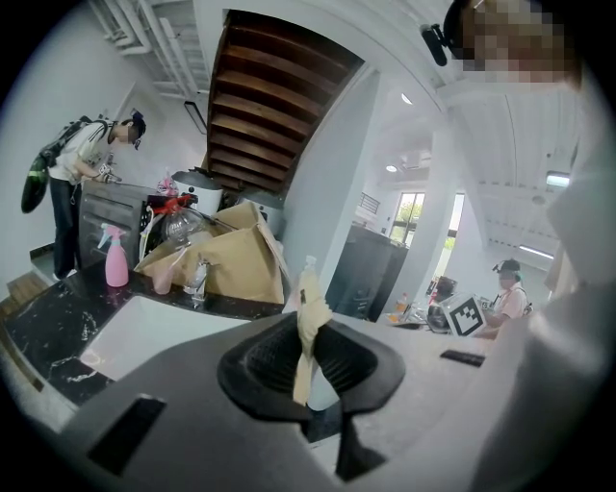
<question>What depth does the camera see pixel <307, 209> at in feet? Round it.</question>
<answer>5</answer>
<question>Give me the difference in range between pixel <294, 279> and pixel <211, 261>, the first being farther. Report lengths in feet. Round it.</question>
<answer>3</answer>
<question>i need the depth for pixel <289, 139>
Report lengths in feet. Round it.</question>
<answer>6</answer>
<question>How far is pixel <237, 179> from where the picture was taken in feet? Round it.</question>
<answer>7</answer>
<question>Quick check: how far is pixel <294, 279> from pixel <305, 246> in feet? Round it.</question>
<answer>1</answer>
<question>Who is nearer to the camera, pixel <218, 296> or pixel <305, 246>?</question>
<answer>pixel <218, 296></answer>
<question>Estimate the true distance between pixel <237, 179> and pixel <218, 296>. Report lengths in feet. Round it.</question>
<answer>8</answer>
